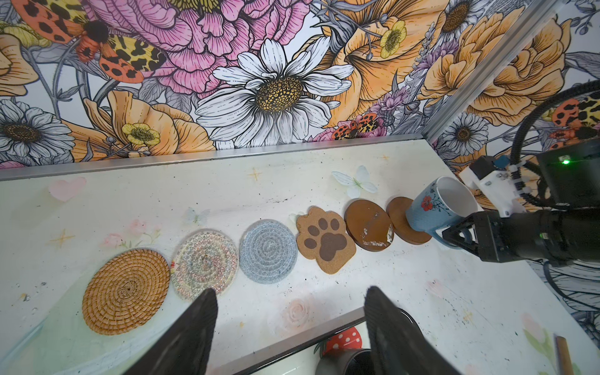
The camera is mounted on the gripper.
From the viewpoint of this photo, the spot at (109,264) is 323 mm away.
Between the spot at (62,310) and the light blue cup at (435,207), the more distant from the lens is the light blue cup at (435,207).
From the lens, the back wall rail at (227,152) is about 517 mm away.
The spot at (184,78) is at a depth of 369 mm.
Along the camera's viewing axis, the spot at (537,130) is 506 mm out.
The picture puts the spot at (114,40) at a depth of 301 mm.
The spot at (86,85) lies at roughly 334 mm from the camera.
